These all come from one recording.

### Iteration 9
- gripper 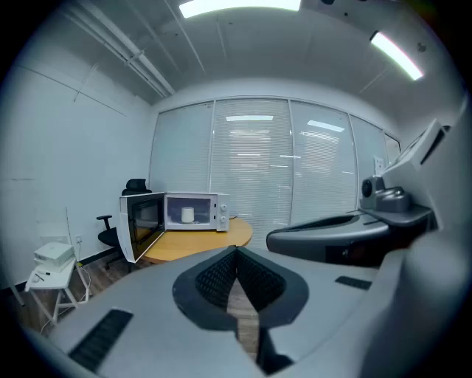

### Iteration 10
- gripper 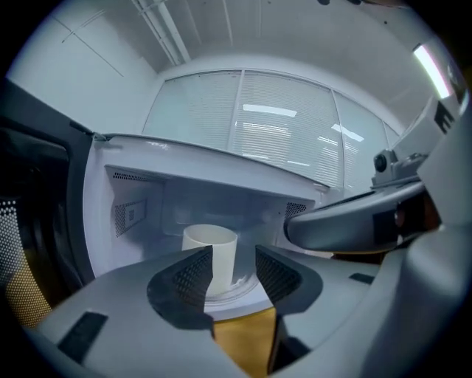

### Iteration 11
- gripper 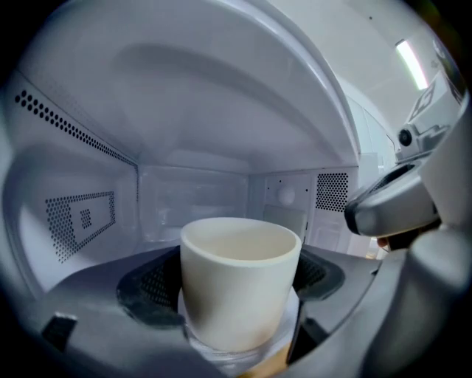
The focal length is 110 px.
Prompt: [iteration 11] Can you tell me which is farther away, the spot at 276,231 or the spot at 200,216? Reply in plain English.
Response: Between the spot at 276,231 and the spot at 200,216, the object deeper in the scene is the spot at 200,216.

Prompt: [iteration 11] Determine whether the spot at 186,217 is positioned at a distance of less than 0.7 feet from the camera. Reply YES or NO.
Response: NO

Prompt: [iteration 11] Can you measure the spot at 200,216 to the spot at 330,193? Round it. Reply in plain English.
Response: In the real scene, the spot at 200,216 and the spot at 330,193 are separated by 1 foot, point to point.

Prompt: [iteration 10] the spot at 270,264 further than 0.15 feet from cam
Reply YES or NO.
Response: YES

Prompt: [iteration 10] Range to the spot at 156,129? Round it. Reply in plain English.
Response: From the lens, the spot at 156,129 is about 3 feet away.

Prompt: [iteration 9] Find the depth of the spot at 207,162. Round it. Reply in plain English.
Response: Relative to the camera, the spot at 207,162 sits at a depth of 5 feet.

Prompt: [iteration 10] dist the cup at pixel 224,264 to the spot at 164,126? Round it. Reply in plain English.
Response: The segment joining the cup at pixel 224,264 and the spot at 164,126 has a length of 5 feet.

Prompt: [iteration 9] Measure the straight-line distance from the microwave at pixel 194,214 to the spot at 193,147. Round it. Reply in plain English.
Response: A straight line from the microwave at pixel 194,214 to the spot at 193,147 would be 4 feet long.

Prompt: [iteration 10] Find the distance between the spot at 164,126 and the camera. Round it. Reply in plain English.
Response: From where the picture was taken, the spot at 164,126 is about 3 feet away.

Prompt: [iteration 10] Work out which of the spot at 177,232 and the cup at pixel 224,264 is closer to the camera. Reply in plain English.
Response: Of the two, the spot at 177,232 and the cup at pixel 224,264, the one nearest the camera is the cup at pixel 224,264.

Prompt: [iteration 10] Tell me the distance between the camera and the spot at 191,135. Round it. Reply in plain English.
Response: The spot at 191,135 is at a depth of 3 feet.

